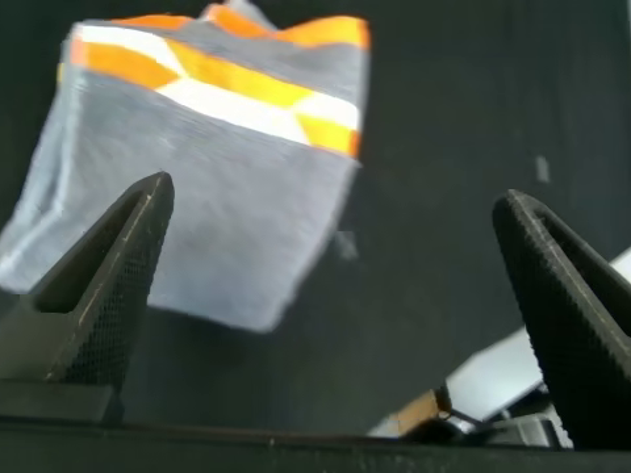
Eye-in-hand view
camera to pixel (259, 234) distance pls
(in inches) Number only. 9.7
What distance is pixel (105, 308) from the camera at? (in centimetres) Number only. 7.5
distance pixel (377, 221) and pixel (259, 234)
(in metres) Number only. 0.185
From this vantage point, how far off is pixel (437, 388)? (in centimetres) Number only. 45.6
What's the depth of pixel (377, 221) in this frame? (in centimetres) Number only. 40.6
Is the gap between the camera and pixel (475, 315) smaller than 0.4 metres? No.
